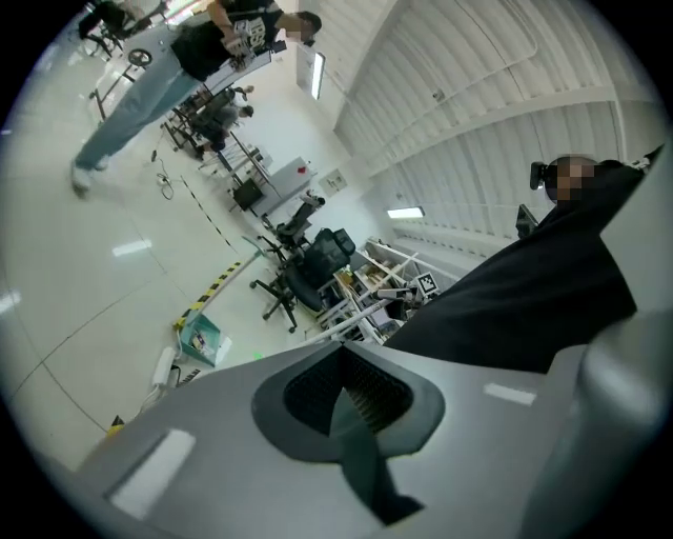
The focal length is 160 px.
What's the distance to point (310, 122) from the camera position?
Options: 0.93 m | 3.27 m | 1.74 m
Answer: 3.27 m
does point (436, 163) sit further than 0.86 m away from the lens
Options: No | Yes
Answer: Yes
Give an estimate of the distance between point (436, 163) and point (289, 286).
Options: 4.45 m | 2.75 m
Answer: 2.75 m
